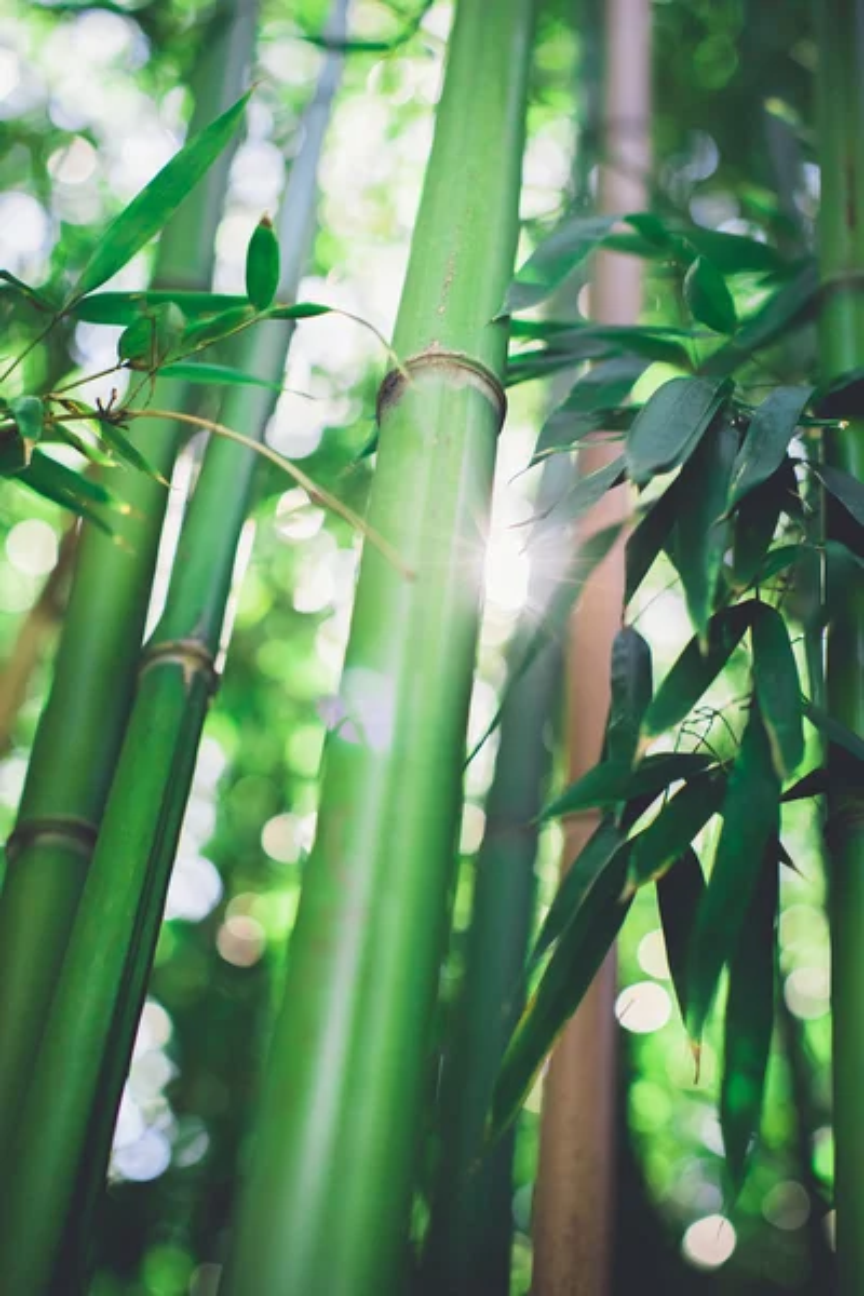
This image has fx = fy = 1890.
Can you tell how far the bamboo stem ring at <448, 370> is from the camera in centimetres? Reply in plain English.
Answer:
Estimated at 80.1 centimetres.
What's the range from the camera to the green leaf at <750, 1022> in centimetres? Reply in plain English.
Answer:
77.7 centimetres from the camera.
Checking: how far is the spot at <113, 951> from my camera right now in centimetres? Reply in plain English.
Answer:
Around 83.4 centimetres.
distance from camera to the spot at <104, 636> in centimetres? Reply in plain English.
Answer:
Looks like 95.4 centimetres.
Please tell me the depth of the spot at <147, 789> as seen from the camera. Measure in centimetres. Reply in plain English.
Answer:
About 87.5 centimetres.
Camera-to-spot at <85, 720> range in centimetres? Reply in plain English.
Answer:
Looks like 93.0 centimetres.
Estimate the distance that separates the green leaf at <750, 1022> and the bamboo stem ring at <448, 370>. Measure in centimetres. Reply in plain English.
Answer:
Close to 30.0 centimetres.
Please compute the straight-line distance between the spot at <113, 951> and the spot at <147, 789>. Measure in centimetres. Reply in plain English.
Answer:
Roughly 8.0 centimetres.
